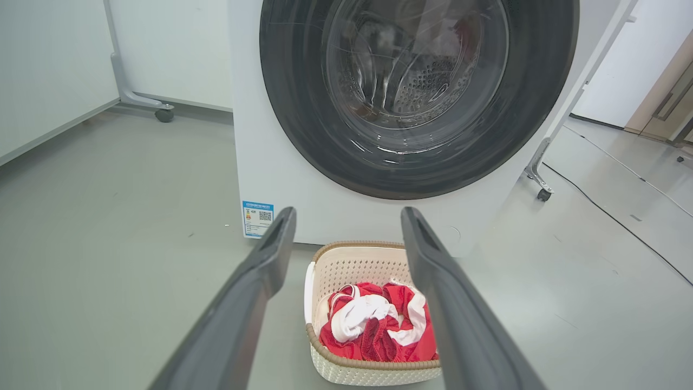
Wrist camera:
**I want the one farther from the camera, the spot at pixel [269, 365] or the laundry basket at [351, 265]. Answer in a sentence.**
Between the spot at pixel [269, 365] and the laundry basket at [351, 265], the more distant from the lens is the laundry basket at [351, 265].

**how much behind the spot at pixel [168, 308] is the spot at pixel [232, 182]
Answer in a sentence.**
The front-to-back separation from the spot at pixel [168, 308] back to the spot at pixel [232, 182] is 35.9 cm.

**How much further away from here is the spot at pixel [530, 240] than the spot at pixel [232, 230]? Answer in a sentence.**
From the viewpoint, the spot at pixel [530, 240] is farther than the spot at pixel [232, 230] by approximately 23.5 cm.

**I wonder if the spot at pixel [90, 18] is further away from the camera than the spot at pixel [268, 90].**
Yep.

